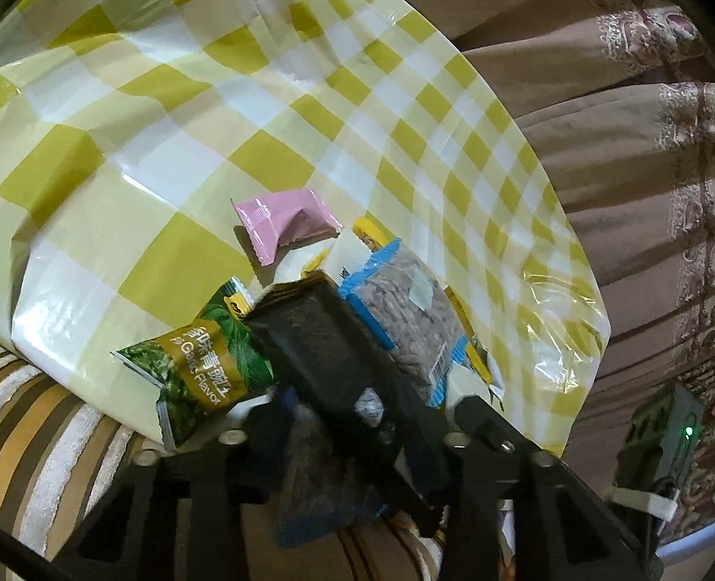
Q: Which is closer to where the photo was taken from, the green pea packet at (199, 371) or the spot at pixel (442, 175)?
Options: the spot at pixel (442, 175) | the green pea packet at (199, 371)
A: the green pea packet at (199, 371)
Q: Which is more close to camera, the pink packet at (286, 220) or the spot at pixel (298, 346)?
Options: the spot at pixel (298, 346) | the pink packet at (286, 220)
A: the spot at pixel (298, 346)
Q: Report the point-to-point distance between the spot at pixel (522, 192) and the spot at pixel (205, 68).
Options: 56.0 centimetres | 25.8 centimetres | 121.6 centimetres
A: 56.0 centimetres
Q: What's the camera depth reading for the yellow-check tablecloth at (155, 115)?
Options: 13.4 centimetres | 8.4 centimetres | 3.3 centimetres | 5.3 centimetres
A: 13.4 centimetres
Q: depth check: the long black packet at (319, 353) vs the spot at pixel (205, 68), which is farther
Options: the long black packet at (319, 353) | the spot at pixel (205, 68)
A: the spot at pixel (205, 68)
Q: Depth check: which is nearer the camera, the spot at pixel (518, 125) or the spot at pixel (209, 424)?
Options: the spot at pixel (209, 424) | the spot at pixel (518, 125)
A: the spot at pixel (209, 424)
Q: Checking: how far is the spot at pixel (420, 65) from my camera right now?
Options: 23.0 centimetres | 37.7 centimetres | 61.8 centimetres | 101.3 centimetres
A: 37.7 centimetres
